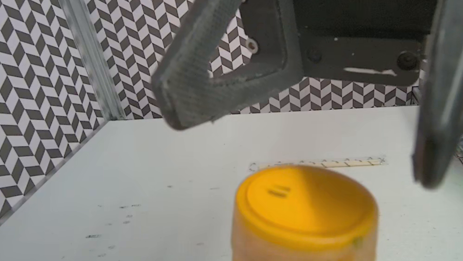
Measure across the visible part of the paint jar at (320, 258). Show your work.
Physical span ≈ 3.1 cm
Opposite edges: (232, 258), (376, 258)
Apparent span = 376 - 232 = 144 px
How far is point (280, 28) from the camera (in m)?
0.129
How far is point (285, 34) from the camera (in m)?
0.131
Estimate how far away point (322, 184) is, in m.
0.077
